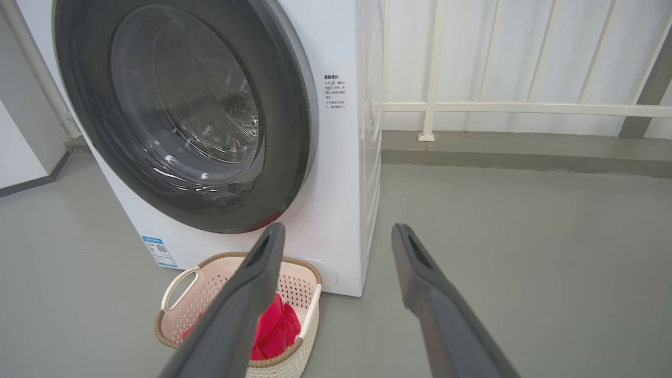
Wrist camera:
The distance between the lens and the spot at (x=216, y=142) is 52.0 centimetres.
From the look of it, the spot at (x=205, y=5) is 32.3 centimetres from the camera.
The range from the camera to the spot at (x=157, y=265) is 76.3 centimetres.
From the spot at (x=609, y=131) to the spot at (x=216, y=142) it is 157.3 centimetres.
Of the spot at (x=609, y=131) and the spot at (x=189, y=195), the one nearer the lens is the spot at (x=189, y=195).
The depth of the spot at (x=433, y=28) is 100.9 centimetres.
The distance between the lens and the spot at (x=494, y=204) is 89.6 centimetres.
